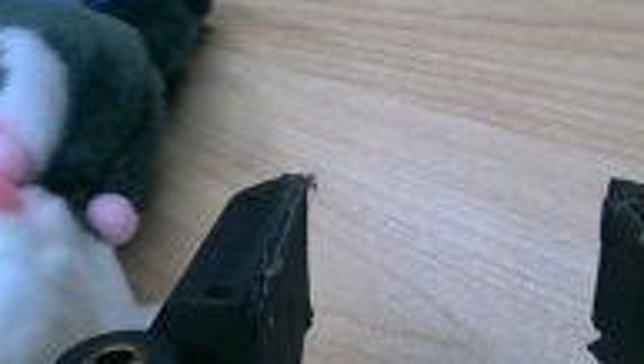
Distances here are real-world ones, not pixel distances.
Distance (the spot at (528, 185), the spot at (605, 125)) ... 2.3cm.
spatial distance the spot at (181, 81) to the spot at (428, 171) ... 7.4cm.
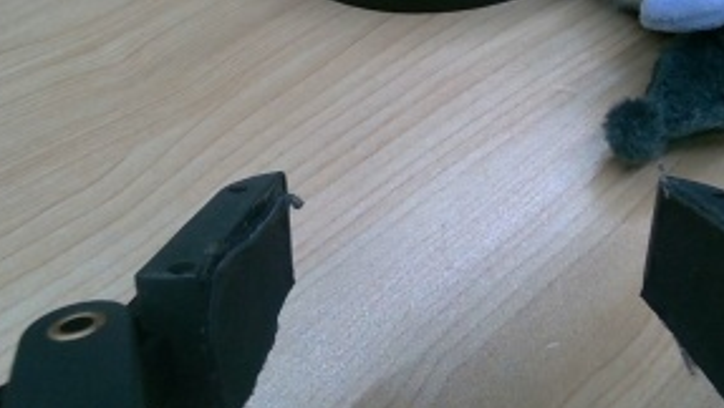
Distance (the spot at (74, 147), the spot at (134, 36)) ... 5.6cm.
spatial distance the spot at (420, 404) to the spot at (266, 122) ... 10.2cm.
